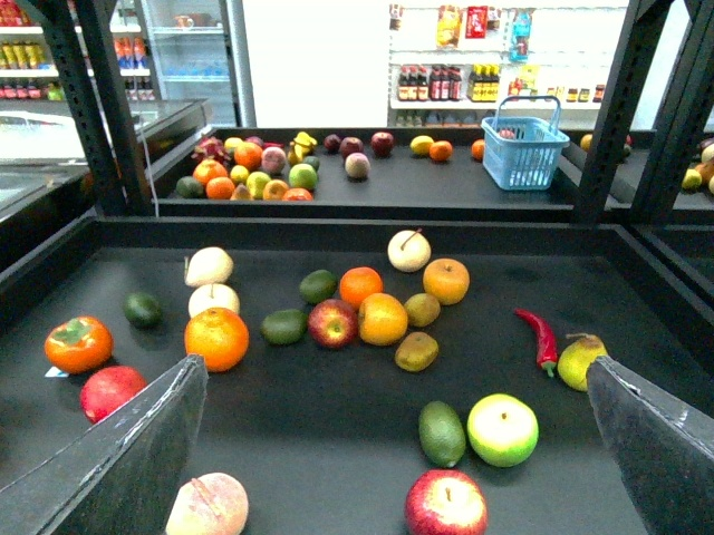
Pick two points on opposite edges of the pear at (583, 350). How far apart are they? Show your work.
Actual size ≈ 8.3 cm
Endpoints: (565, 382), (593, 334)
Size in pixels = √((593 − 565)² + (382 − 334)²) = 56 px
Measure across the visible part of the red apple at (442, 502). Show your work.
Actual size ≈ 8.4 cm
Endpoints: (405, 502), (484, 502)
Size in pixels = 484 − 405 = 79 px
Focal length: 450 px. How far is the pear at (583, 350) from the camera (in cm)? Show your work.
Depth = focal length × actual size ÷ size in pixels = 450 × 8.3 ÷ 56 = 66.7 cm
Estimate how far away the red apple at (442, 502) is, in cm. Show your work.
Depth = focal length × actual size ÷ size in pixels = 450 × 8.4 ÷ 79 = 47.8 cm
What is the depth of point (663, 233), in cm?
102.7
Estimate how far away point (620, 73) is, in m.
0.890
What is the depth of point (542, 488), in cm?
53.5
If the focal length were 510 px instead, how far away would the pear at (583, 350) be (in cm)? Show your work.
Depth = focal length × actual size ÷ size in pixels = 510 × 8.3 ÷ 56 = 75.6 cm
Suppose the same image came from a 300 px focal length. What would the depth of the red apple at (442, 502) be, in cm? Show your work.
Depth = focal length × actual size ÷ size in pixels = 300 × 8.4 ÷ 79 = 31.9 cm
